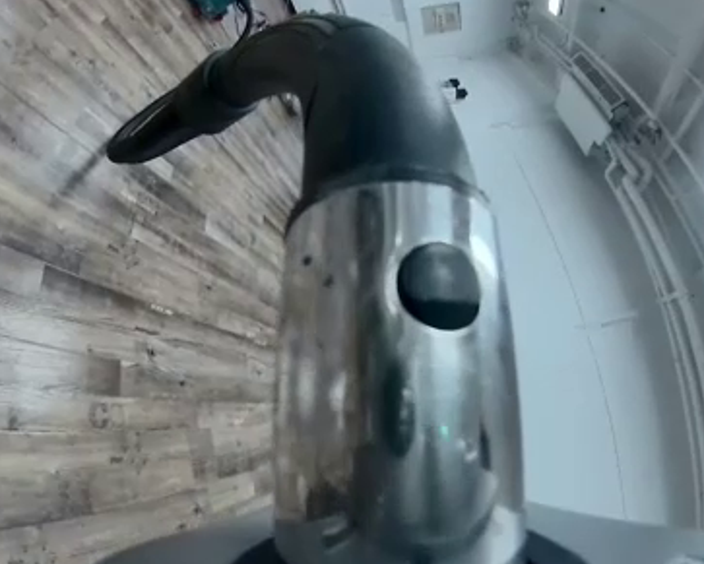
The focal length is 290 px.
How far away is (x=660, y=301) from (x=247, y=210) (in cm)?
302.8

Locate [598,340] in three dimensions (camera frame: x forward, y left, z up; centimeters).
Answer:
(197.0, -209.8, -41.6)

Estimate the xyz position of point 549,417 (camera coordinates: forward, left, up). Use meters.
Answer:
(1.867, -1.589, -1.050)

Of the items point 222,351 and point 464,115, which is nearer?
point 222,351

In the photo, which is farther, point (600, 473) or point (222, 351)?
point (600, 473)

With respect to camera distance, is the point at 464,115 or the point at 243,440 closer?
the point at 243,440

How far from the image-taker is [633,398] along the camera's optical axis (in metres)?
1.669

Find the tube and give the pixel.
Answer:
(386, 375)

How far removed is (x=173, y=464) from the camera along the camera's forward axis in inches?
28.19

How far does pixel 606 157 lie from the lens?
7.381 feet

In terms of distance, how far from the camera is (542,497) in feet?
5.331

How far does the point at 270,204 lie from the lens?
6.188 feet

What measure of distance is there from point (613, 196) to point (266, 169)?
3.297 meters

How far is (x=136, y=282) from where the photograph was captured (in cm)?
83.9

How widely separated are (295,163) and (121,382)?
7.377ft

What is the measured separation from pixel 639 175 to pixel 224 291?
10.749 feet

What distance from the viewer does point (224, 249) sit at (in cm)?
132.4

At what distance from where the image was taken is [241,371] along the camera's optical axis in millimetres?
1182
